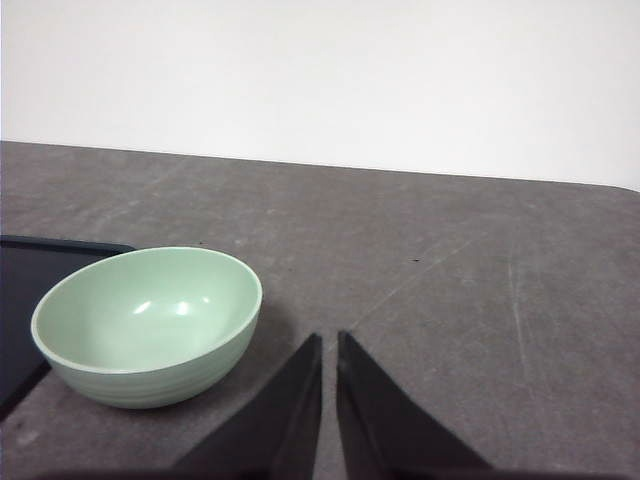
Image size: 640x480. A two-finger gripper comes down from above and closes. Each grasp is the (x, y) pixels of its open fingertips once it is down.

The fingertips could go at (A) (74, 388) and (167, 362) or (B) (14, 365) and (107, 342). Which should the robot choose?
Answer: B

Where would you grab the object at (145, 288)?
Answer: [[0, 366], [120, 341]]

